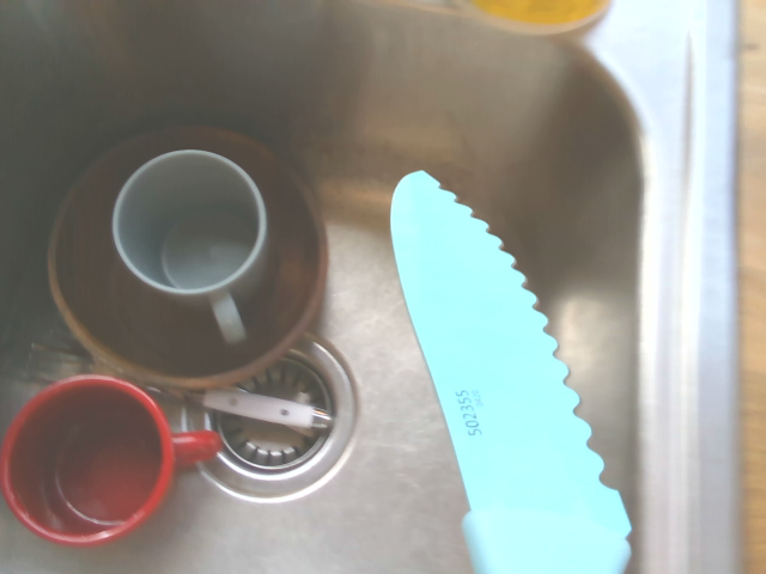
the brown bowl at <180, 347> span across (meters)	0.173
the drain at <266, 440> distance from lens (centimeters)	50.5
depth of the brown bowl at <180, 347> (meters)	0.478
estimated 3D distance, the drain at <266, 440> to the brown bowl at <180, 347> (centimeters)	8.9
